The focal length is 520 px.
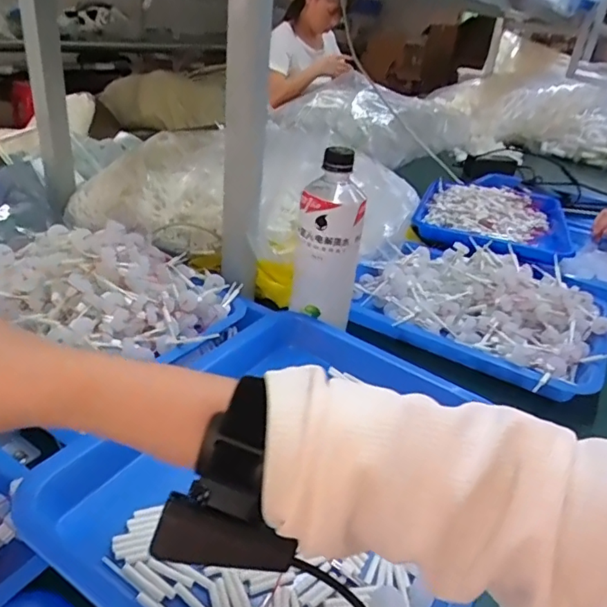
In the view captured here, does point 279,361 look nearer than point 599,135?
Yes

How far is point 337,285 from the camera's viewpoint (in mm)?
536

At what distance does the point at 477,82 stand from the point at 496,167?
597 millimetres

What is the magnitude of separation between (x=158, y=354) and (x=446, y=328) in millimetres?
327

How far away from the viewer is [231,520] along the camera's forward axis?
25.8cm

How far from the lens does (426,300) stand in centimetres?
65.2

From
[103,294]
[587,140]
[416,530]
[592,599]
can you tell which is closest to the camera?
[592,599]

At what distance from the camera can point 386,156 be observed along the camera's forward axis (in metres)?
1.404

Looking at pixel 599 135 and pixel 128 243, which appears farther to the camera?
pixel 599 135

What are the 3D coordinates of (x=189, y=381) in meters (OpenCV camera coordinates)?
(-0.055, 0.038, 0.251)

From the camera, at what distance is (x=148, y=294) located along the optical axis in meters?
0.507

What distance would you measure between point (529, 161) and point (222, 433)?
1386mm

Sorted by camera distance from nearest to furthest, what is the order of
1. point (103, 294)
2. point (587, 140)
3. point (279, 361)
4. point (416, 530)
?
point (416, 530), point (103, 294), point (279, 361), point (587, 140)

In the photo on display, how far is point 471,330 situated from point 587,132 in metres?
1.465

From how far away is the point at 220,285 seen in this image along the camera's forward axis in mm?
569

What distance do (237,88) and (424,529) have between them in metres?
0.442

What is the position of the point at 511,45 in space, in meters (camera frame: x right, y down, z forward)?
(0.848, -1.047, 2.120)

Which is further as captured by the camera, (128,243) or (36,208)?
(36,208)

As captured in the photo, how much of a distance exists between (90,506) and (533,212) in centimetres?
90.7

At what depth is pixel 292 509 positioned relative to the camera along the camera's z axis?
0.236 meters

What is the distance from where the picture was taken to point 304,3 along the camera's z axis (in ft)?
6.236

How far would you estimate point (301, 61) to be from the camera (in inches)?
76.75

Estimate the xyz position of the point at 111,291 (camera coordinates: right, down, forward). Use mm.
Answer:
(-179, -11, 486)
